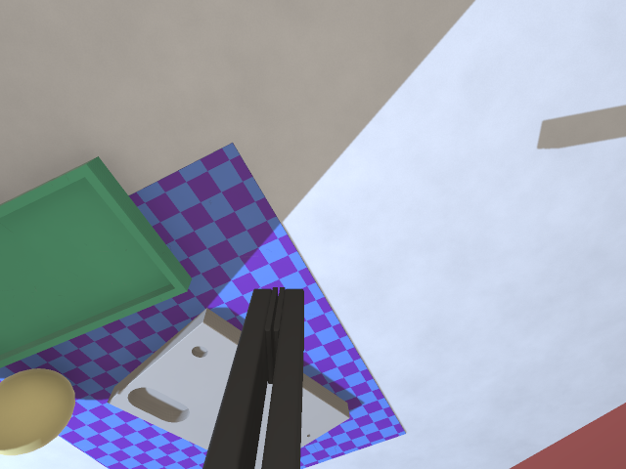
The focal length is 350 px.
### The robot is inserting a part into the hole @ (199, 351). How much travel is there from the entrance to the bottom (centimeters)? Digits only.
0.6

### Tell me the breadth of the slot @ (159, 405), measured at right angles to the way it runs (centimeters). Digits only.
3.2

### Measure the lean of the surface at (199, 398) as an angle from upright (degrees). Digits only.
90

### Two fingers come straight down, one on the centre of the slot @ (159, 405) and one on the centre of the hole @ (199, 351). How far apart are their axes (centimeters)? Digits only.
8.4

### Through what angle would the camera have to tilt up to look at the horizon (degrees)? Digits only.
61

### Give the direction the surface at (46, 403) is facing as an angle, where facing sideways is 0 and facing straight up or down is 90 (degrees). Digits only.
14

